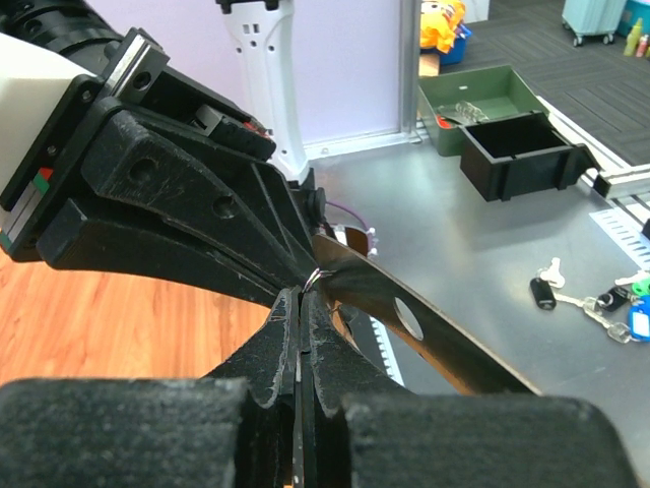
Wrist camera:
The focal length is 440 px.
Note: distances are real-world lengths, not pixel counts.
How far from the spot at (421, 121) is the spot at (229, 43)? Roughly is fine.
39 centimetres.
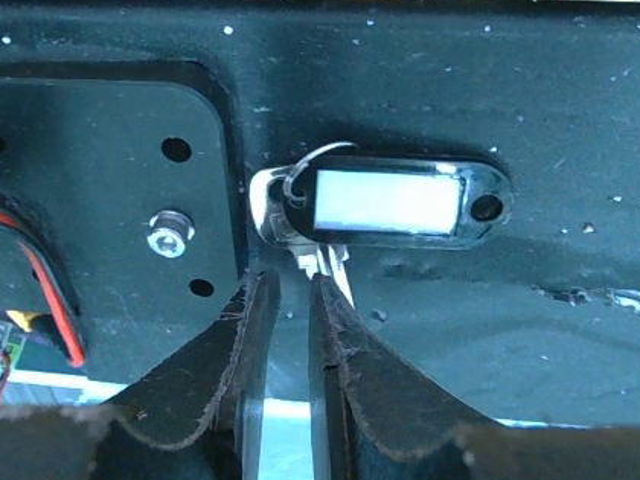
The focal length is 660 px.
How far from the spot at (287, 78) is the spot at (208, 361)? Roughly is fine.
6 centimetres.
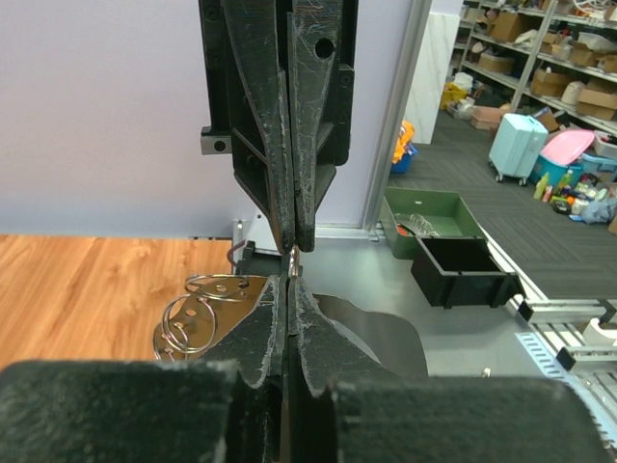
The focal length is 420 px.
How far from the spot at (109, 268) is the spot at (361, 110)? Roughly is fine.
54 centimetres.
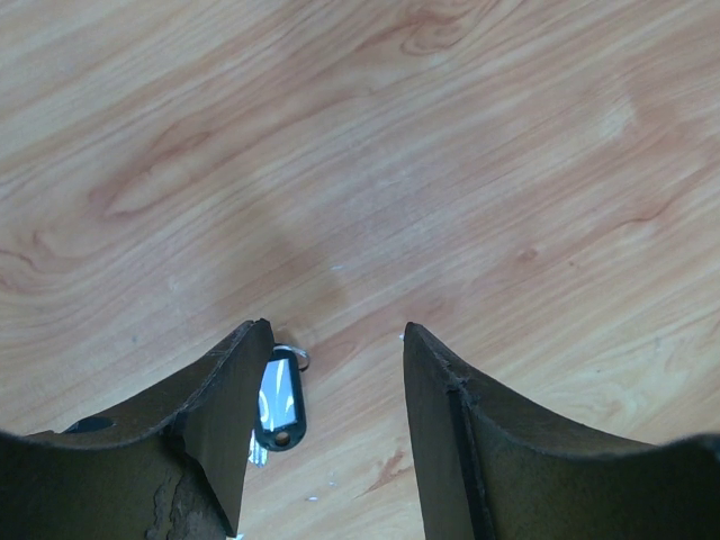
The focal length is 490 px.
How far from the spot at (396, 304) is the spot at (308, 224)? Roughly is fine.
5 centimetres.
